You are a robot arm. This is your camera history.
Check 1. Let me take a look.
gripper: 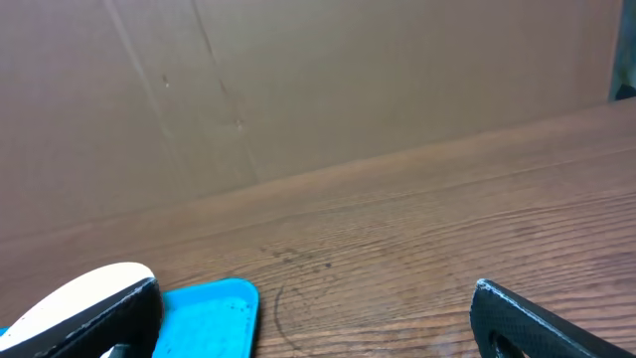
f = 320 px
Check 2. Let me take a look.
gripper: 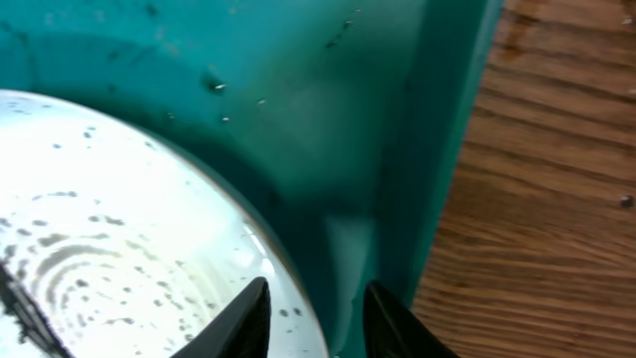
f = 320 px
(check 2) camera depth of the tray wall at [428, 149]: 3.7 inches
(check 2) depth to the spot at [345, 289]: 4.4 inches
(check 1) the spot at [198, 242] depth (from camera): 20.0 inches
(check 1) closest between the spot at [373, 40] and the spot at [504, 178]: the spot at [504, 178]
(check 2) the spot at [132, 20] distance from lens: 3.7 inches
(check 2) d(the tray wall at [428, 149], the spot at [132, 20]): 3.7 inches
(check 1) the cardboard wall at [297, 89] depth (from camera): 22.5 inches
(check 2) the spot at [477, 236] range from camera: 4.1 inches
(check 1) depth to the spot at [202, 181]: 25.8 inches
